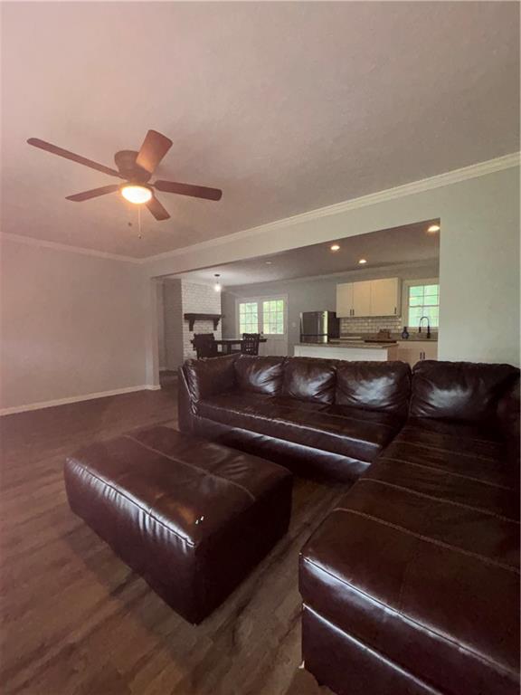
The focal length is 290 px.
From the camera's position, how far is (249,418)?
8.16ft

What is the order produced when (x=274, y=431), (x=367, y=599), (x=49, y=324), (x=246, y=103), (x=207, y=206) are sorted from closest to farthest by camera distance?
(x=367, y=599) < (x=246, y=103) < (x=274, y=431) < (x=207, y=206) < (x=49, y=324)

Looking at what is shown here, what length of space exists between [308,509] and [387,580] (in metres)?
1.20

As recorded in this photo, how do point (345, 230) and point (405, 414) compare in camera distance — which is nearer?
point (405, 414)

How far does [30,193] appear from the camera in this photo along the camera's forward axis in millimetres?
2760

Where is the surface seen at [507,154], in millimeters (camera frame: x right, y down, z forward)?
(1914, -1494, 2240)

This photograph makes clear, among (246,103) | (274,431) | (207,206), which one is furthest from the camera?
(207,206)

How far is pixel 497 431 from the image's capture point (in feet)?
6.08

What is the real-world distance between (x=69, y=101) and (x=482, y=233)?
309cm

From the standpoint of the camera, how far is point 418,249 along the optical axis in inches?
185

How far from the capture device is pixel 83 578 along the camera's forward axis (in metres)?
1.39

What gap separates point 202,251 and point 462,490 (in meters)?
4.22

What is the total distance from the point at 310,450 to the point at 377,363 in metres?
1.01

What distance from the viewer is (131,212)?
325cm

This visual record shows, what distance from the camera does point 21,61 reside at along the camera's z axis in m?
1.40

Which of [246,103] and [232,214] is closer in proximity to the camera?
[246,103]

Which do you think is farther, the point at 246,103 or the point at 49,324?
the point at 49,324

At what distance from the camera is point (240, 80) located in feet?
4.95

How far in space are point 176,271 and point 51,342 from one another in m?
2.20

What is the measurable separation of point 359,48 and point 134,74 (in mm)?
1108

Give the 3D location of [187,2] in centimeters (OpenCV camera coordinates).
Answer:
(-29, -137, 115)

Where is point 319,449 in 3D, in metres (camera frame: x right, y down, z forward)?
(0.43, 0.74, 2.12)

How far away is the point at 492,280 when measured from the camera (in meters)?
2.43
